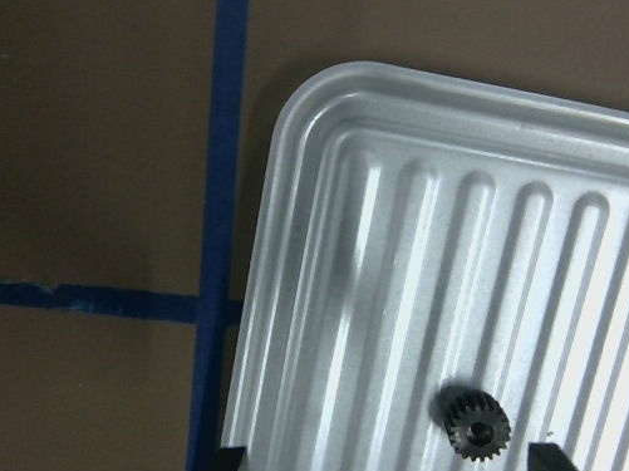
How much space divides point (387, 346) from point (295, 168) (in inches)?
2.72

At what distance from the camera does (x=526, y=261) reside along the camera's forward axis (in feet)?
0.651

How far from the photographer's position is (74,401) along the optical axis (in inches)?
8.16

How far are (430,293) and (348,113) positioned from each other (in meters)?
0.067

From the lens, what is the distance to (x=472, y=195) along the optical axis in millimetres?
195

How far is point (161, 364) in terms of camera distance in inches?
8.09

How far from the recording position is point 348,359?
204 mm

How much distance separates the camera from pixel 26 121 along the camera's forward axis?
0.194 meters

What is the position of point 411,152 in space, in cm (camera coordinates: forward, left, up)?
(19.3, -3.2, 2.7)

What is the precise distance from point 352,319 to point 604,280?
3.52 inches

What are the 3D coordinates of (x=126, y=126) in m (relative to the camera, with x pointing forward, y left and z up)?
(0.194, 0.061, 0.035)

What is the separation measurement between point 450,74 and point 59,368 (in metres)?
0.166

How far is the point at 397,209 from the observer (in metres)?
0.196

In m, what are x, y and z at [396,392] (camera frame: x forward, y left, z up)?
(0.205, -0.029, -0.056)

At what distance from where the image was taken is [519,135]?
0.192 m

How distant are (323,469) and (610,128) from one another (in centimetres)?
15.5

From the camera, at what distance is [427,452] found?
208mm

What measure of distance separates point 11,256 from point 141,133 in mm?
61
